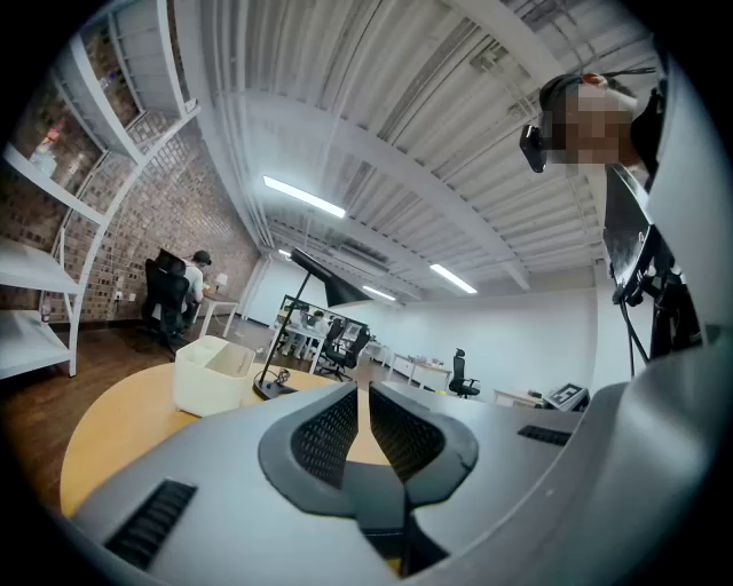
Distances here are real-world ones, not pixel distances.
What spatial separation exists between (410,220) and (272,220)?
351.2 cm

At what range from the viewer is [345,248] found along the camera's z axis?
407.7 cm

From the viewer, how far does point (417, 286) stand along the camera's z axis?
5437 mm

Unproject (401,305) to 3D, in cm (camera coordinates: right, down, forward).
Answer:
(117.0, 53.5, 592.0)

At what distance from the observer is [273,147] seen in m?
1.904

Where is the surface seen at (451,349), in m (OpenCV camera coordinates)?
(2.205, 1.580, 4.151)

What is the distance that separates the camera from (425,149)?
1513 millimetres

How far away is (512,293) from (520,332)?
85.0 cm

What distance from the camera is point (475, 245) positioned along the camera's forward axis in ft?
8.755

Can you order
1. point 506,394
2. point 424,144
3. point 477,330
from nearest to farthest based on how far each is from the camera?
point 424,144 → point 506,394 → point 477,330

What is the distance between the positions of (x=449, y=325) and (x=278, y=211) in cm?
526.5

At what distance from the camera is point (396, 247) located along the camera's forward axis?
3524 mm

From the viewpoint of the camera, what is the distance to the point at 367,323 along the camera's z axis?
5850mm

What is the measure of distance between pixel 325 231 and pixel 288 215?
97.9 cm

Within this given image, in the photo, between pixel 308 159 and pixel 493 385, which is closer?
pixel 308 159

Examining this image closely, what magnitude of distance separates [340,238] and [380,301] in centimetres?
272.0

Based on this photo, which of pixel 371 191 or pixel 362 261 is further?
pixel 362 261

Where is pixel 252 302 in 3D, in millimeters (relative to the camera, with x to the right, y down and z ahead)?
(-3734, 426, 5013)

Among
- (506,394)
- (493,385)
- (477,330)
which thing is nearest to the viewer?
(506,394)

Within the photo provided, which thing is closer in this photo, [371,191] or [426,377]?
[371,191]

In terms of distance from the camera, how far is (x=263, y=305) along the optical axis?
5.149 meters

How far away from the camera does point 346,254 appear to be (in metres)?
4.104

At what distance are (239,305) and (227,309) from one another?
0.732m
